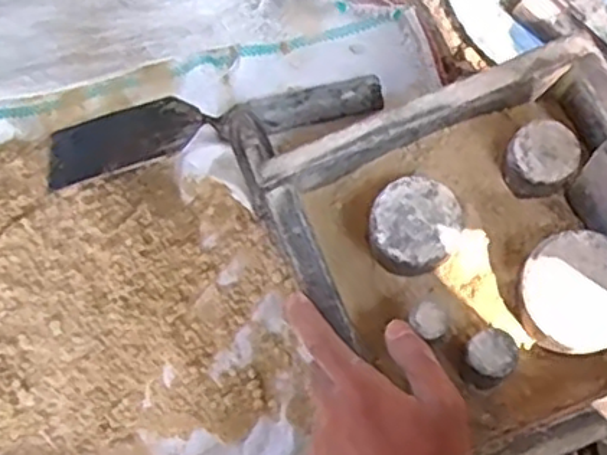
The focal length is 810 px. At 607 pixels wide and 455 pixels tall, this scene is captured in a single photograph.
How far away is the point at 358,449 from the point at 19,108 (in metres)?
0.400

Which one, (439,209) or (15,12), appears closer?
(439,209)

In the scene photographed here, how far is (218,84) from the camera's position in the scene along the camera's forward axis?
654 mm

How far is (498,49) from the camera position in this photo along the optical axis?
640mm

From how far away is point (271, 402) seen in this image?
0.603 metres

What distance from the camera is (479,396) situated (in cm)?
51.0

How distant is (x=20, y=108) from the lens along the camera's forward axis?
0.656m

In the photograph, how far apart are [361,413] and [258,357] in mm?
177

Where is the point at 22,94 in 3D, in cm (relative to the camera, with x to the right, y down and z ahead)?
(-22.5, -10.7, 65.6)

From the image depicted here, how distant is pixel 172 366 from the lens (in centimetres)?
60.3

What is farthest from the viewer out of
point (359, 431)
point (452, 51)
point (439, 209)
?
point (452, 51)

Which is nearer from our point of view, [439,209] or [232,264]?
[439,209]

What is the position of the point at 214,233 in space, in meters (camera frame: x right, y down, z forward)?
(-0.069, 0.005, 0.628)

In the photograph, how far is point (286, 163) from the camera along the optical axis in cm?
52.0

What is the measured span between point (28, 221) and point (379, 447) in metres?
0.327

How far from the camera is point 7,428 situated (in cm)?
59.0

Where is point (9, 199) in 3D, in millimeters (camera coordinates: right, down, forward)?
(-221, -21, 616)

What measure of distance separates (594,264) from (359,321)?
0.503 feet

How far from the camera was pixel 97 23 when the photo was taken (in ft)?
2.201

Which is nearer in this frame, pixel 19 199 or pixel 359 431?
pixel 359 431

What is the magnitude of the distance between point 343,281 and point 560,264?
14.0 cm

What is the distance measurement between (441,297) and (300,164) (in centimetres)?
12.5

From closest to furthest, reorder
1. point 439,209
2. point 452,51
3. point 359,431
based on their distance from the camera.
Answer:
point 359,431
point 439,209
point 452,51
